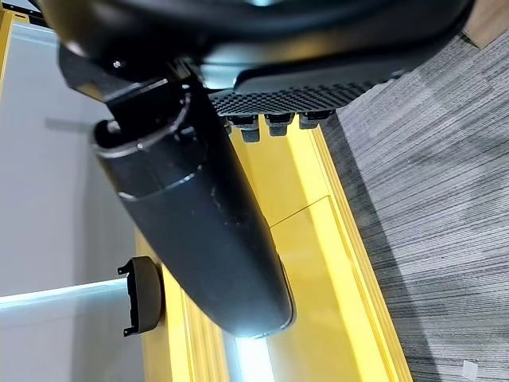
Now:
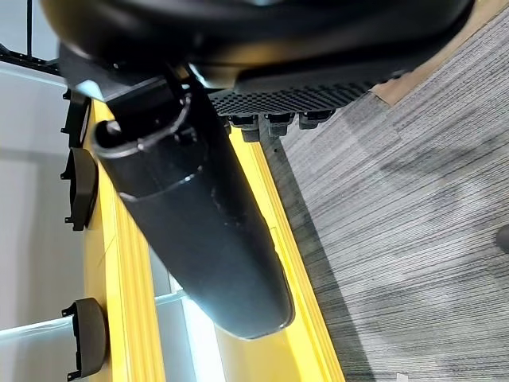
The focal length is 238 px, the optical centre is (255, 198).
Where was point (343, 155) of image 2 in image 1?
[412, 114]
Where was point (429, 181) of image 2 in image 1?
out of view
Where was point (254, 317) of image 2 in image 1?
on the gripper
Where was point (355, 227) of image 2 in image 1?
[424, 198]
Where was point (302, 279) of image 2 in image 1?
[360, 253]
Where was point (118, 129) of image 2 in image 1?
on the gripper
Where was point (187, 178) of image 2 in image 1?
on the gripper
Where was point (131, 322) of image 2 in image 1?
hidden
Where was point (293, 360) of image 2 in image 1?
[345, 336]
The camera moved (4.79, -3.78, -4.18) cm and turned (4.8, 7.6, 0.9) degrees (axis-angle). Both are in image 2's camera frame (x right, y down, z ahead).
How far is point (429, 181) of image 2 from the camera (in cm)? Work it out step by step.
Same point in image 1: out of view, so can't triangulate
Estimated depth ≈ 55.7 cm
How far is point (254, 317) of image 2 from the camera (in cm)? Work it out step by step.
Same point in image 1: it moves with the camera, so can't triangulate
Estimated depth ≈ 8.1 cm
